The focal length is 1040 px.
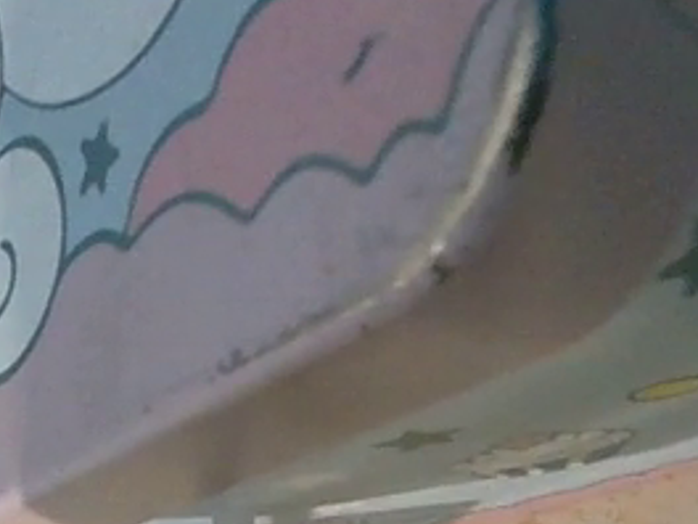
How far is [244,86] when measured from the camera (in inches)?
2.55

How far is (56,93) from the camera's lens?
0.084 metres

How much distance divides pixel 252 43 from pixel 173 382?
2.2 cm

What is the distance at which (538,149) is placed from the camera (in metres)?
0.051

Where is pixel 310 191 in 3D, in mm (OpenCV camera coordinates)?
(-2, -4, 59)

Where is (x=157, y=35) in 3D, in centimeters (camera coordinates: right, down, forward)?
(-1.4, -1.6, 7.4)

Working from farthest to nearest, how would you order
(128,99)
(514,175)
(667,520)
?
1. (667,520)
2. (128,99)
3. (514,175)

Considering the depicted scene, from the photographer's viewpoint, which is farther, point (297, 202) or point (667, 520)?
point (667, 520)

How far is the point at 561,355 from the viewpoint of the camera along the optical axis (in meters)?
0.063

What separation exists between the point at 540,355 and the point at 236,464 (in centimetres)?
2.5

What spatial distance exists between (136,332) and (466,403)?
2.3 centimetres

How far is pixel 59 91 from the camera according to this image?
84mm

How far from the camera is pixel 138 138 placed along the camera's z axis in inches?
2.89

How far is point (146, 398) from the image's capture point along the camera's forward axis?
68 mm

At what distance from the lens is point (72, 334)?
76mm

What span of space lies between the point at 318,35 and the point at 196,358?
0.068 feet

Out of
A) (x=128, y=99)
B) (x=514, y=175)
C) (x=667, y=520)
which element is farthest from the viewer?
(x=667, y=520)

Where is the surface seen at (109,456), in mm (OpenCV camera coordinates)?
(-17, 14, 71)

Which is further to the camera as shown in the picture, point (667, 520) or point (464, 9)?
point (667, 520)

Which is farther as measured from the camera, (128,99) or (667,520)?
(667,520)

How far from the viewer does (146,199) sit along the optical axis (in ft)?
0.234
